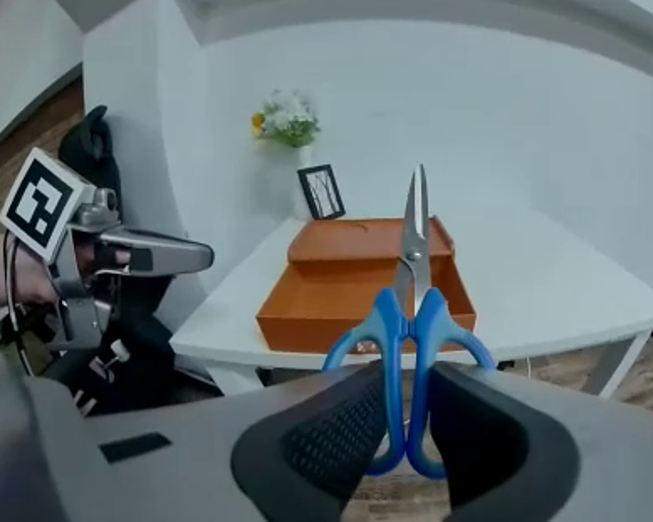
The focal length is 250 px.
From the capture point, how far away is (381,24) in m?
0.621

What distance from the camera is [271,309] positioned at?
1.182 feet

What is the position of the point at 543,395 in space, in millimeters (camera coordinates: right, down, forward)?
(60, 43, 54)

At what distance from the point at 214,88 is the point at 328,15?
480mm

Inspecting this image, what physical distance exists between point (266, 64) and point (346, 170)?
47.6 centimetres

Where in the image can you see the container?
(355, 272)

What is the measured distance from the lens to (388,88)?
2.336ft

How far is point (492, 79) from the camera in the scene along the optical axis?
60.9 centimetres

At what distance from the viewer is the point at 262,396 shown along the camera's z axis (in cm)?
7.7

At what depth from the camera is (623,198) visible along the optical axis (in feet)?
2.061

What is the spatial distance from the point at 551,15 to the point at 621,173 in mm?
768

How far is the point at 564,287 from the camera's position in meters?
0.341

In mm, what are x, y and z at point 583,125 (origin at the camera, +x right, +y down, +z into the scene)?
(966, -529, 567)

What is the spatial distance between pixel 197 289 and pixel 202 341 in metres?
0.678

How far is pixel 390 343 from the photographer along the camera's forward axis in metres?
0.110

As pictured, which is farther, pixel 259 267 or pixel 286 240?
pixel 286 240

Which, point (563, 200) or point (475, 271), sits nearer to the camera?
point (475, 271)

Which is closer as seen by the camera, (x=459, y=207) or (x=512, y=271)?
(x=512, y=271)

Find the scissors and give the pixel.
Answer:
(410,324)
